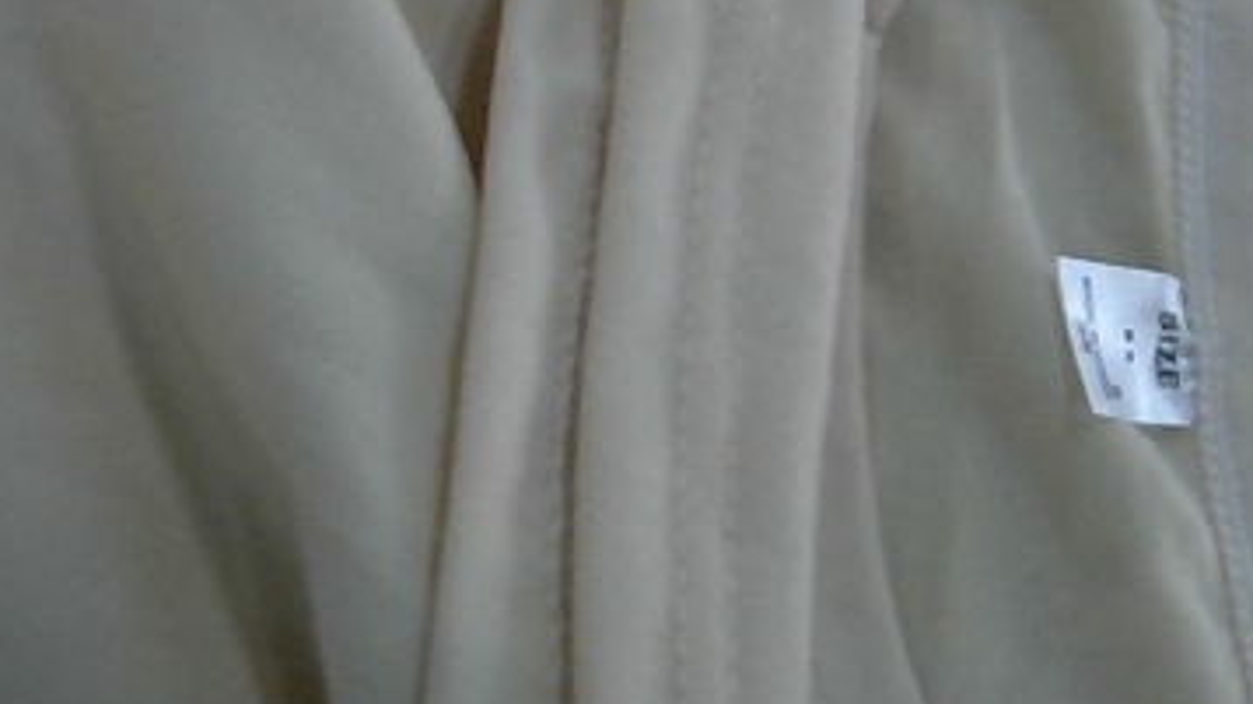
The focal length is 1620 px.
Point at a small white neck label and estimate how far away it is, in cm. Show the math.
Position in the image: (1121, 313)
Edges: (1125, 267), (1125, 418)
Size in pixels = 418 − 267 = 151 px
Actual size ≈ 2.0 cm
Depth = focal length × actual size / size in pixels = 1620 × 2.0 / 151 = 21.5 cm
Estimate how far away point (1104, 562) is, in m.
0.202
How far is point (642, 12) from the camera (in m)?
0.191
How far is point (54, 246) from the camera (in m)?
0.170
